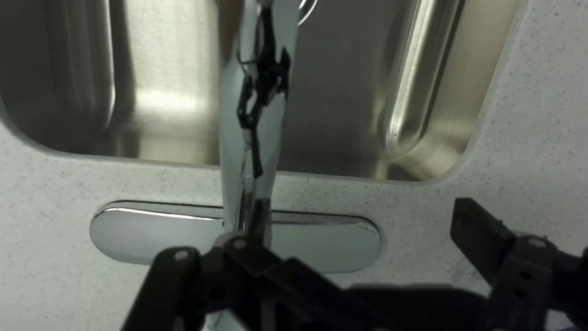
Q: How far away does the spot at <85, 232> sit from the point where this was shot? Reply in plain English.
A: Roughly 289mm from the viewpoint.
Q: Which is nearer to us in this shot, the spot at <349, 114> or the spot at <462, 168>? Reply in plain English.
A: The spot at <462, 168>, it seems.
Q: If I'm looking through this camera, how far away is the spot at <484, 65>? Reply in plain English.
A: Roughly 297mm.
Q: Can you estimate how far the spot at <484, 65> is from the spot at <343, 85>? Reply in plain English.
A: Around 159mm, point to point.
